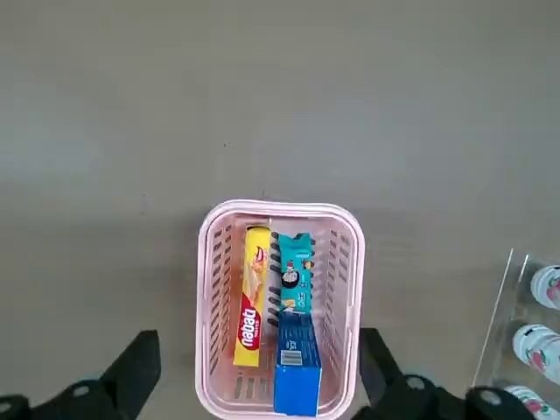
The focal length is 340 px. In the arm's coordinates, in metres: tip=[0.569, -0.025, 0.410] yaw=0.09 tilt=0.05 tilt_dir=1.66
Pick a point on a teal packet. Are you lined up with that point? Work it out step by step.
Teal packet: at (294, 248)
Going straight down, the gripper lands at: (277, 229)
Error right in the picture: about 0.027 m
Error up in the picture: about -0.027 m
Picture right, in the arm's axes = (cos(yaw), sin(yaw)) = (cos(0.09), sin(0.09)) = (0.996, 0.090)
Picture up, in the arm's axes = (-sin(yaw), cos(yaw)) = (-0.090, 0.996)
Move = error right * picture right + error up * picture up = 0.027 * (0.996, 0.090) + (-0.027) * (-0.090, 0.996) = (0.029, -0.024) m
Goal = tip + move = (0.569, -0.025) + (0.029, -0.024) = (0.598, -0.049) m
Distance to move = sqrt(0.029^2 + (-0.024)^2) = 0.038 m
Lined up (within 0.02 m)? 0.038 >= 0.02, so no
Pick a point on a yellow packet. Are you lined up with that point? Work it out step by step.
Yellow packet: at (257, 238)
Going straight down, the gripper lands at: (277, 229)
Error right in the picture: about -0.025 m
Error up in the picture: about -0.001 m
Picture right, in the arm's axes = (cos(yaw), sin(yaw)) = (cos(0.09), sin(0.09)) = (0.996, 0.090)
Picture up, in the arm's axes = (-sin(yaw), cos(yaw)) = (-0.090, 0.996)
Move = error right * picture right + error up * picture up = -0.025 * (0.996, 0.090) + (-0.001) * (-0.090, 0.996) = (-0.025, -0.003) m
Goal = tip + move = (0.569, -0.025) + (-0.025, -0.003) = (0.544, -0.028) m
Distance to move = sqrt((-0.025)^2 + (-0.003)^2) = 0.025 m
Lined up (within 0.02 m)? 0.025 >= 0.02, so no
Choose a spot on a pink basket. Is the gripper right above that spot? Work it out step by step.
Pink basket: at (232, 391)
Going straight down, the gripper lands at: (277, 229)
Error right in the picture: about -0.062 m
Error up in the picture: about -0.207 m
Picture right, in the arm's axes = (cos(yaw), sin(yaw)) = (cos(0.09), sin(0.09)) = (0.996, 0.090)
Picture up, in the arm's axes = (-sin(yaw), cos(yaw)) = (-0.090, 0.996)
Move = error right * picture right + error up * picture up = -0.062 * (0.996, 0.090) + (-0.207) * (-0.090, 0.996) = (-0.043, -0.212) m
Goal = tip + move = (0.569, -0.025) + (-0.043, -0.212) = (0.526, -0.237) m
Distance to move = sqrt((-0.043)^2 + (-0.212)^2) = 0.216 m
Lined up (within 0.02 m)? 0.216 >= 0.02, so no
